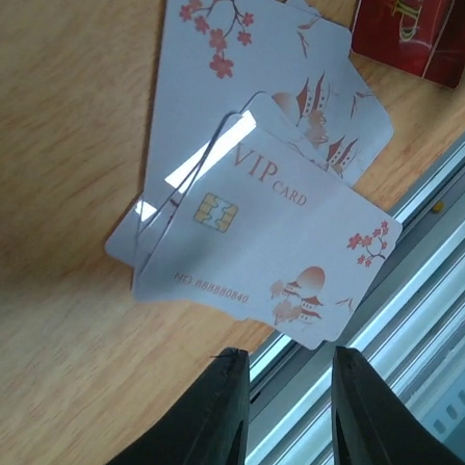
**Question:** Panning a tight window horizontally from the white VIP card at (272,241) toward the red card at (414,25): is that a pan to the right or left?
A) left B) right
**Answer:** B

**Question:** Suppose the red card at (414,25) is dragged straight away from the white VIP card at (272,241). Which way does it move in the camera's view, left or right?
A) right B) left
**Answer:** A

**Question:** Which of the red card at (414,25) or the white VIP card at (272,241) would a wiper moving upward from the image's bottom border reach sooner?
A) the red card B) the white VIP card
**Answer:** B

